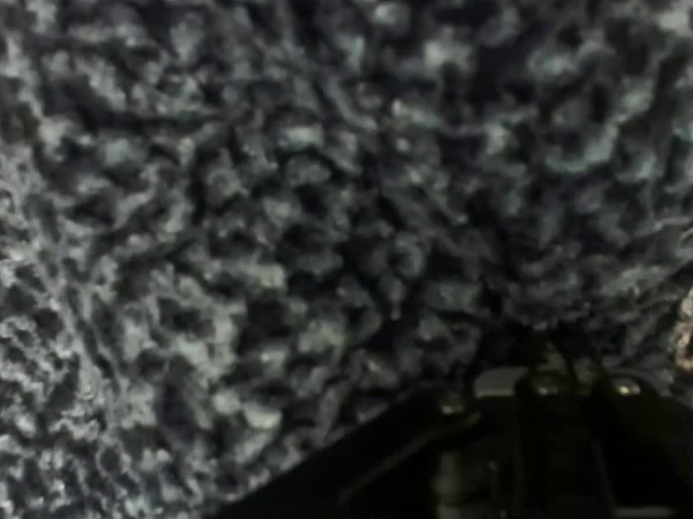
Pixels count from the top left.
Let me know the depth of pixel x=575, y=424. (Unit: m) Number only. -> 0.107
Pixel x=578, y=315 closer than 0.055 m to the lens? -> no
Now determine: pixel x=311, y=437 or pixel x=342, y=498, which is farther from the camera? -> pixel x=311, y=437
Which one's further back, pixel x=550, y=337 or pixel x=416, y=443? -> pixel x=550, y=337
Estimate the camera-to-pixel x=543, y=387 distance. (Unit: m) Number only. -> 0.122
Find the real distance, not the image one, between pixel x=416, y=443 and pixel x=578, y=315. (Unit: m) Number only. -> 0.048
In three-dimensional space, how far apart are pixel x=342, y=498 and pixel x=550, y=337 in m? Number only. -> 0.065
